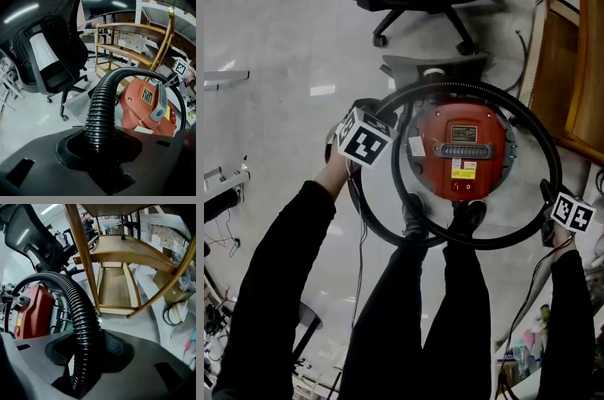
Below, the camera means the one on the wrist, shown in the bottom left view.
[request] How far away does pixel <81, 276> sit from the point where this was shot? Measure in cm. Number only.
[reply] 85.1
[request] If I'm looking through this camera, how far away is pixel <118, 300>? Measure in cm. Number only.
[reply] 52.6
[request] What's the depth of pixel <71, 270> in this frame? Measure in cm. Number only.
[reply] 71.3
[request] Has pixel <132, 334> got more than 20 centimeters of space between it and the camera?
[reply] yes
